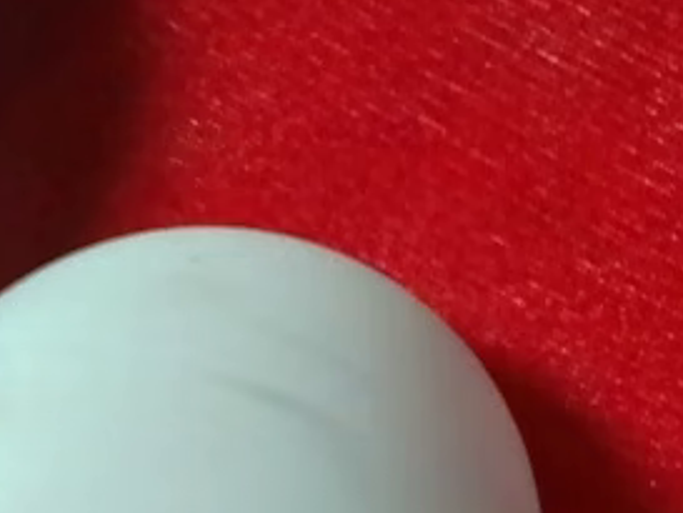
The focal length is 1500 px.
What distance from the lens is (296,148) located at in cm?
19.2

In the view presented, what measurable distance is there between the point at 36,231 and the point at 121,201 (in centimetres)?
1.2

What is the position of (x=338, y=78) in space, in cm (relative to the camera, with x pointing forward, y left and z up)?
(19.3, 0.0, 2.3)

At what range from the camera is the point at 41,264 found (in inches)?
7.75

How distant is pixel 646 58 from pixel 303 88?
0.043m

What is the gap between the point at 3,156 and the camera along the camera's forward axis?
19.9 centimetres

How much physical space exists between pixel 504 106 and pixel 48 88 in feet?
0.192

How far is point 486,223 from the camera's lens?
0.616 feet

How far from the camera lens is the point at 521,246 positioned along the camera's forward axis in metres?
0.187

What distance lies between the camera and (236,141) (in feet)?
0.636

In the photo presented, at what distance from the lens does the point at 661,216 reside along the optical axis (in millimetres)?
184

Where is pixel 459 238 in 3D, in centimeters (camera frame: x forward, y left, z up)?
(18.8, -1.5, 0.2)

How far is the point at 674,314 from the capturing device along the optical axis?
0.601ft

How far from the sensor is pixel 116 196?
196 millimetres

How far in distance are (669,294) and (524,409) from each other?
23mm

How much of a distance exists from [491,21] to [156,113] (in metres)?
0.044

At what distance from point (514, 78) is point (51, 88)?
0.195 feet

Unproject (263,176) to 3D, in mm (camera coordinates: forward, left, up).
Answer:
(193, 10, 10)
